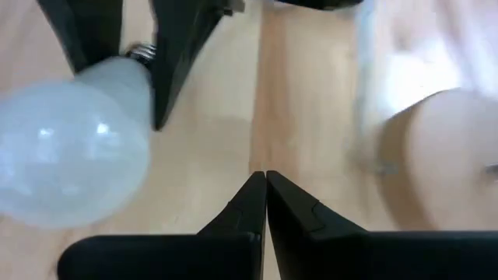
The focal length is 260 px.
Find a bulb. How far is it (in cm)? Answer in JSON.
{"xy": [75, 123], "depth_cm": 8.5}
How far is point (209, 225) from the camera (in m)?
0.063
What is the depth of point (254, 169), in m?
0.181
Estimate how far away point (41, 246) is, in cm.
14.2
